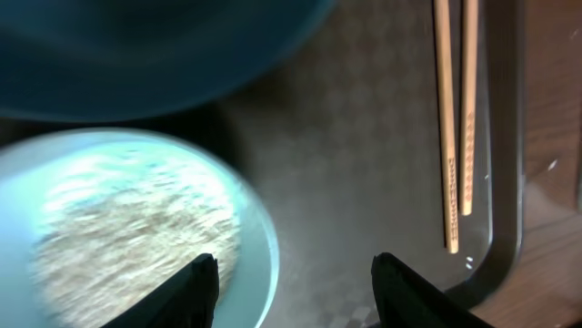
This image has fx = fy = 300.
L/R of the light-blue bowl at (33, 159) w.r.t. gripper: Left
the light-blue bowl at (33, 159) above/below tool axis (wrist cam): 1.9cm up
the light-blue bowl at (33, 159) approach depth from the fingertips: 4.2cm
